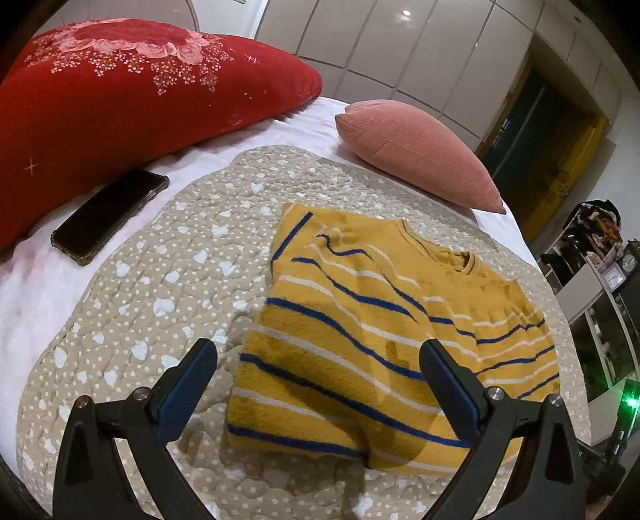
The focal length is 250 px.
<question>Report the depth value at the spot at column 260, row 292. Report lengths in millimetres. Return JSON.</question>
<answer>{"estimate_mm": 193}</answer>
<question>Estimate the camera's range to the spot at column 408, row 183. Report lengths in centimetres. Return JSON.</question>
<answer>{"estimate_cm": 49.8}</answer>
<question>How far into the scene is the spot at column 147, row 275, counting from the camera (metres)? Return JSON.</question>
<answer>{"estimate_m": 0.163}</answer>
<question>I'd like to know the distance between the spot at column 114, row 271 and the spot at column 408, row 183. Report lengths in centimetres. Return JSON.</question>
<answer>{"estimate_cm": 54.2}</answer>
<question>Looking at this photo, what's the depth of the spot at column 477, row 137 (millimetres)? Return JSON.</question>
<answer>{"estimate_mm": 1513}</answer>
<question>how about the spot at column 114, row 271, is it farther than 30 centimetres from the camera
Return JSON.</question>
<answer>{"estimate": false}</answer>
